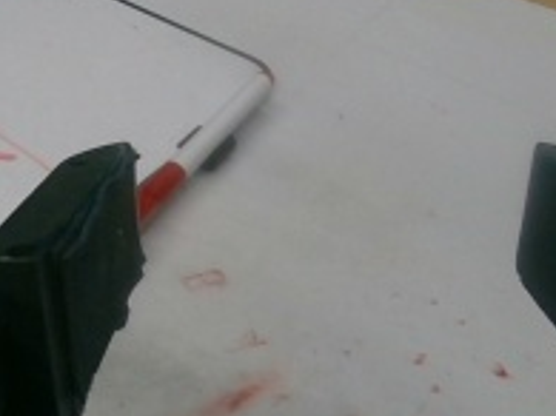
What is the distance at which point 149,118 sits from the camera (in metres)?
0.266

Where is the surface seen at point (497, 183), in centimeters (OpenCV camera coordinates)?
(9.9, -1.1, 27.9)

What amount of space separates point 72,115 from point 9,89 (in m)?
0.031

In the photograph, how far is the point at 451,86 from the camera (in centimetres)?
33.3

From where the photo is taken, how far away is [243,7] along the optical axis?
356mm

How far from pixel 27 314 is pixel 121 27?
27.0 centimetres

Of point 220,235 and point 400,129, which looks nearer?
point 220,235

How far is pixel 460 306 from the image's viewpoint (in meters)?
0.224

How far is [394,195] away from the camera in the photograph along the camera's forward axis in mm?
262

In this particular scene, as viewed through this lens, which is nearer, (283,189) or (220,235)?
(220,235)

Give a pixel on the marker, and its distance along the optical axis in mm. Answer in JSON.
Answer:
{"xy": [212, 141], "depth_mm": 261}

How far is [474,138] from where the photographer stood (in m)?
0.301

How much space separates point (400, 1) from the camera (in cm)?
39.8

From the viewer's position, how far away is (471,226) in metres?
0.255

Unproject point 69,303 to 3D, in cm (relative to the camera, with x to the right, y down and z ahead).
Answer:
(-2.4, 1.1, 7.2)

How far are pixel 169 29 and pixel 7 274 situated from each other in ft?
0.893

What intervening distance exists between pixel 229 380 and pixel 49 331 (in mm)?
125

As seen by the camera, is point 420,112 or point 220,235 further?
point 420,112
